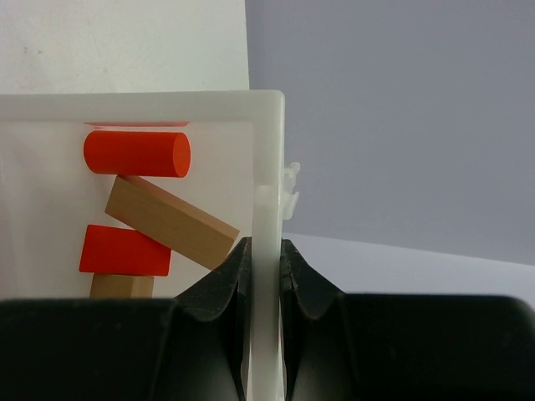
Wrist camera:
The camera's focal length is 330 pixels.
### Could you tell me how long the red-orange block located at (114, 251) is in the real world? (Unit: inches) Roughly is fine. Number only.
2

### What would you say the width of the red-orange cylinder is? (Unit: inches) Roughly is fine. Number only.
1

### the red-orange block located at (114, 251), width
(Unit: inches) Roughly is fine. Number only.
1

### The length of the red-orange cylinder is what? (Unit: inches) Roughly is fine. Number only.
2

